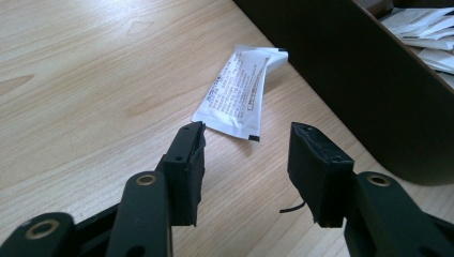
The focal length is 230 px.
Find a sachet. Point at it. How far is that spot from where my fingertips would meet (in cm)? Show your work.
Where the fingertips would meet: pixel (246, 144), depth ≈ 11.4 cm
Sachet: pixel (239, 91), depth ≈ 15.3 cm
Forward = object depth − fingertip depth = 15.3 − 11.4 = 3.9 cm
Right of the fingertips ≈ -0.2 cm
Down from the fingertips ≈ -3.2 cm
Distance = √(forward² + right² + down²) = √(3.9² + (-0.2)² + (-3.2)²) = 5.0 cm
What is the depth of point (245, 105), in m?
0.146
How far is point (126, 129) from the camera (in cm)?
14.0
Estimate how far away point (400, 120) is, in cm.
12.7
